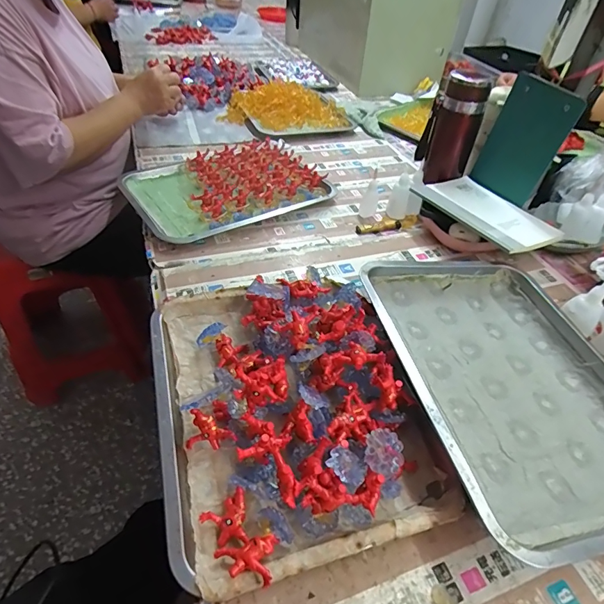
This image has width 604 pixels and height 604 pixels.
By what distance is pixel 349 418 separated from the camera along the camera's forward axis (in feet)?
1.220

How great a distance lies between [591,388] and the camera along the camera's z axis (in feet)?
1.488

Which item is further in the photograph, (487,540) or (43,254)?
(43,254)

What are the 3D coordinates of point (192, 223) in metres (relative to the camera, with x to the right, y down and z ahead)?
(-0.188, -0.134, 0.693)

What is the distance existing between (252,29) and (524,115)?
1.660 m

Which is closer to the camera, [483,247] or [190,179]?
[483,247]

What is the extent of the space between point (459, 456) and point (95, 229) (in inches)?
35.28

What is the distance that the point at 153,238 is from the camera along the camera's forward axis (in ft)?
2.171

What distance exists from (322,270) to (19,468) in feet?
3.332

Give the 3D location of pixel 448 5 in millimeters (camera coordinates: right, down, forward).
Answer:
(426, -862, 1193)

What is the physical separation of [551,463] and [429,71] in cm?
129.8

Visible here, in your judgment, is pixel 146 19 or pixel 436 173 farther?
pixel 146 19

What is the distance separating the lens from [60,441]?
109.9cm

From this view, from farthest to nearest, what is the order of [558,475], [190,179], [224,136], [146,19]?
[146,19] → [224,136] → [190,179] → [558,475]

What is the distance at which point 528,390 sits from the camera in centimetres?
44.7

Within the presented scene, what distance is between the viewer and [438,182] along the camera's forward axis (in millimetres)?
702

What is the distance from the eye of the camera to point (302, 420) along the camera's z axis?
0.352 meters

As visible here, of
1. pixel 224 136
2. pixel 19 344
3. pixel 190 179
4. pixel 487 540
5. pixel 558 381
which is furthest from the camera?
pixel 19 344

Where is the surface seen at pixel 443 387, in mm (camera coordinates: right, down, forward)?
(150, 91, 427)

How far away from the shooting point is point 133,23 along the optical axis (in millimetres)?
2054

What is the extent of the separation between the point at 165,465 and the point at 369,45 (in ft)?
4.136

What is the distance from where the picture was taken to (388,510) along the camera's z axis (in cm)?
34.8

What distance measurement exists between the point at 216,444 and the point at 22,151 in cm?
65.8
